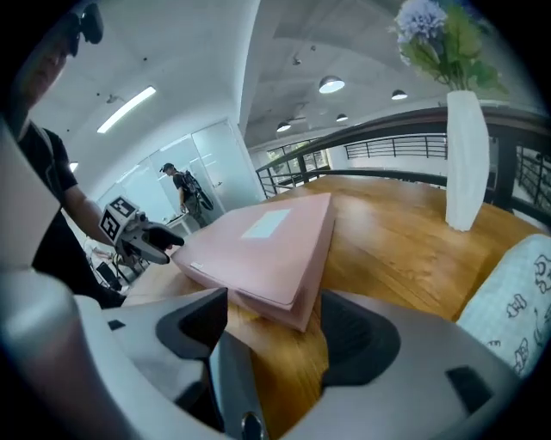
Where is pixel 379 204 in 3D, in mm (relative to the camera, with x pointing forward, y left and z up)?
(258, -246, 51)

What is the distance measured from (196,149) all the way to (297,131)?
13.878 feet

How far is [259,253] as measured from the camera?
0.153 metres

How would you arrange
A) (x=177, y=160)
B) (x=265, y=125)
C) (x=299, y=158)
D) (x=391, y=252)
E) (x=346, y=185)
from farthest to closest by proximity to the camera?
(x=265, y=125) > (x=177, y=160) > (x=299, y=158) > (x=346, y=185) > (x=391, y=252)

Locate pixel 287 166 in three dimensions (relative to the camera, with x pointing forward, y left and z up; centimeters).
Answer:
(621.2, -60.8, 301.1)

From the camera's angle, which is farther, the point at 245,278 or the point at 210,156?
the point at 210,156

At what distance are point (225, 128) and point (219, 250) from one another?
3.304 meters

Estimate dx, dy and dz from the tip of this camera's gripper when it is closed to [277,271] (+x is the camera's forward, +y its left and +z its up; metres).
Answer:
(0.011, -0.009, 0.010)

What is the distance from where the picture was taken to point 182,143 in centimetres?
227.0

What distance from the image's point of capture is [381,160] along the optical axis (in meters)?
4.727

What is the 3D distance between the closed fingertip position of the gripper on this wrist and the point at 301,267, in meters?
0.035

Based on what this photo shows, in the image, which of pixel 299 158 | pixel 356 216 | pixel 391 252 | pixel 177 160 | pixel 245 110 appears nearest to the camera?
pixel 391 252

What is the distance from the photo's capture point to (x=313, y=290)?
5.10 inches

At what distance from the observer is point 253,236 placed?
195 millimetres

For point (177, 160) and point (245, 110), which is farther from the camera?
point (177, 160)

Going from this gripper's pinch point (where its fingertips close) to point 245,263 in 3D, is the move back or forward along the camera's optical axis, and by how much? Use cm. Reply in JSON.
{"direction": "forward", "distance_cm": 3.7}

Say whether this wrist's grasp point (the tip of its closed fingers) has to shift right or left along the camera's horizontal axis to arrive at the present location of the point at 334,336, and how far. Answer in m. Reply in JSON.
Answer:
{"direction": "right", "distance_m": 0.044}

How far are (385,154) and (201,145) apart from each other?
7060 millimetres

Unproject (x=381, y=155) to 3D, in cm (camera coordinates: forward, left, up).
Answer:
(446.1, -480.8, 319.2)

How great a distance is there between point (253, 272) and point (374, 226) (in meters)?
0.222

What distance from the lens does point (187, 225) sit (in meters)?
1.996

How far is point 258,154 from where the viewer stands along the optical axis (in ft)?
18.146

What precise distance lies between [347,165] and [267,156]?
15.292 ft

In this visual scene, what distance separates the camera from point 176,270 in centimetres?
31.2

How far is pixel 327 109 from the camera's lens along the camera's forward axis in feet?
13.608

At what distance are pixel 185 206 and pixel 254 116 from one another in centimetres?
457.7
